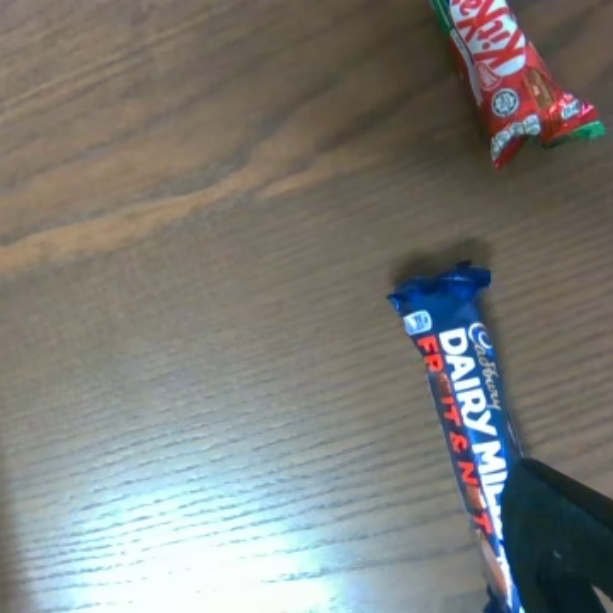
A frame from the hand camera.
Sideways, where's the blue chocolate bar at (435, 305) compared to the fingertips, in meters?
0.077 m to the right.
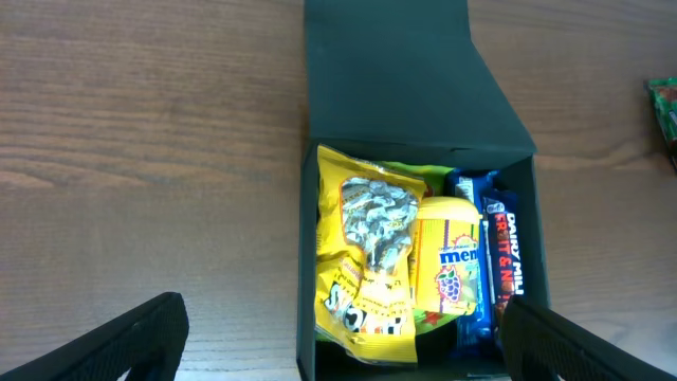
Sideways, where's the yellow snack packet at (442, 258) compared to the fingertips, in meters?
0.080 m to the right.
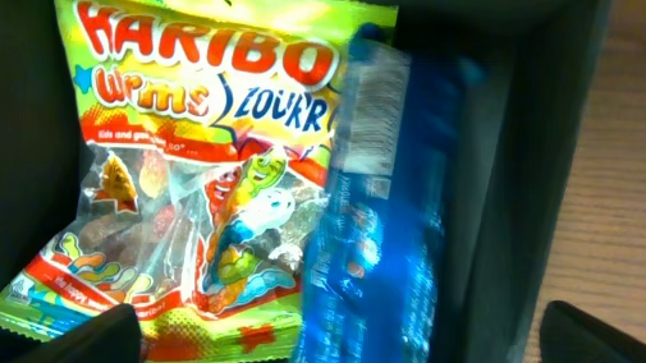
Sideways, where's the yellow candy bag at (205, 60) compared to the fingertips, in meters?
0.048 m to the left.
